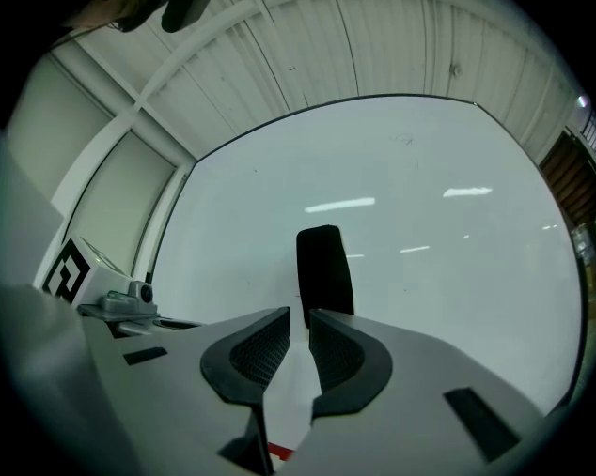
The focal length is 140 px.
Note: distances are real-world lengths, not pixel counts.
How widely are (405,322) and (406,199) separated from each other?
0.541 ft

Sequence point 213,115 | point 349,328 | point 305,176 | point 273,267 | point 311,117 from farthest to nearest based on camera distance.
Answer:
point 213,115
point 311,117
point 305,176
point 273,267
point 349,328

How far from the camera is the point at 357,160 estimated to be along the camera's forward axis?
234 millimetres

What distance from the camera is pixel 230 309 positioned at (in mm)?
203

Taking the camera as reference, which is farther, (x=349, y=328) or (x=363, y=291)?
(x=363, y=291)

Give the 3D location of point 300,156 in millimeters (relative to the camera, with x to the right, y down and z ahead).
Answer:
(5, -183, 292)

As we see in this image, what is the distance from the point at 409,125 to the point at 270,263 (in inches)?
17.16

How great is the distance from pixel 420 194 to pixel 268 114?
5.768ft

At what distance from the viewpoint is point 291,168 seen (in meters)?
0.282

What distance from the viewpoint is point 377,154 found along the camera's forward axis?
0.225m

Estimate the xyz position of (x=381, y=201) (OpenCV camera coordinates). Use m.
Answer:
(0.122, -0.054, 0.188)

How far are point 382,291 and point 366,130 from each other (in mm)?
338

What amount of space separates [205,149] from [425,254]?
2.268 meters

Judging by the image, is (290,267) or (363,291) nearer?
(363,291)

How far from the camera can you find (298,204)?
0.774 feet

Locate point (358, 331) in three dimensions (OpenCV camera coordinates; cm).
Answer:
(3.2, 5.0, 6.4)

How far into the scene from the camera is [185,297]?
26.1cm

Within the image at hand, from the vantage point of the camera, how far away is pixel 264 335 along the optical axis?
0.071m

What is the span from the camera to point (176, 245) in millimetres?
360

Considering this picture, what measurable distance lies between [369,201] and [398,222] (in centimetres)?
5.2

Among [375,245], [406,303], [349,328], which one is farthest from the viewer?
[375,245]

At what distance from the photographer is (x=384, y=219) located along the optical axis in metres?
0.176

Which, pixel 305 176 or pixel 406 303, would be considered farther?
pixel 305 176
